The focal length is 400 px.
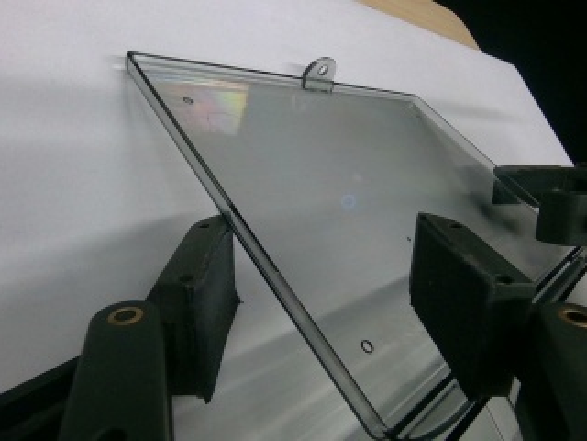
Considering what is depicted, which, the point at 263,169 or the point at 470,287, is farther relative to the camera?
the point at 263,169

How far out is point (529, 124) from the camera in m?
0.403

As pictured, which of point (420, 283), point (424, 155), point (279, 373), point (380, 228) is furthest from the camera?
point (424, 155)

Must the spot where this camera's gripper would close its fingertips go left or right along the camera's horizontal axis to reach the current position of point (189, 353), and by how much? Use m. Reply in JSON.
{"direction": "left", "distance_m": 0.026}

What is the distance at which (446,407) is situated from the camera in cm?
7.2

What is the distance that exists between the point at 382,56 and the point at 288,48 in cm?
9.0

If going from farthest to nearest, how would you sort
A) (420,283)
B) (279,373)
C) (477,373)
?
(279,373)
(420,283)
(477,373)

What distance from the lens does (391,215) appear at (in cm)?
18.0

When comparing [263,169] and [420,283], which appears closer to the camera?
[420,283]

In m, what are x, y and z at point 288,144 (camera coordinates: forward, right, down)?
(0.158, -0.002, -0.030)

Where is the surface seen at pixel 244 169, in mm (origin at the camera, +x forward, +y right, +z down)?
(130, -16, -16)

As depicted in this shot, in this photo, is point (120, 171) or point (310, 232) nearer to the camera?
point (120, 171)

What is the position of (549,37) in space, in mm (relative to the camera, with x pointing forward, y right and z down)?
(980, 631, -450)

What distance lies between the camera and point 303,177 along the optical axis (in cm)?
15.3

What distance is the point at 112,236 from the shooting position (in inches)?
3.96

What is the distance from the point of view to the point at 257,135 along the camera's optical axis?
145mm

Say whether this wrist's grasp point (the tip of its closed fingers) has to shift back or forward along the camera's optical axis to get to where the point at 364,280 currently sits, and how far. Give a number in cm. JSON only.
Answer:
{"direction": "forward", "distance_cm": 3.3}

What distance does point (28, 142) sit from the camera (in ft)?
0.320

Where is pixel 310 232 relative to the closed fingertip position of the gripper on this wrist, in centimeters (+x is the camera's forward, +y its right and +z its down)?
(2.4, -0.3, -0.3)

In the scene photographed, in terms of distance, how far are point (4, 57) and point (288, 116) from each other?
9.7 centimetres

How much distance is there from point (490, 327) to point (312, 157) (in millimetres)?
111

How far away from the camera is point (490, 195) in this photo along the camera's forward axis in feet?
0.822

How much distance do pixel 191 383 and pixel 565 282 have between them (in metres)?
0.149

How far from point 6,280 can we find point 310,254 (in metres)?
0.082

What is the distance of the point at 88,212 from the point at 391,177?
0.139m

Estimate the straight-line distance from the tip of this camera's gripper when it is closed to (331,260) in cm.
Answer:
2.5

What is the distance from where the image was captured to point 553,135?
1.455ft
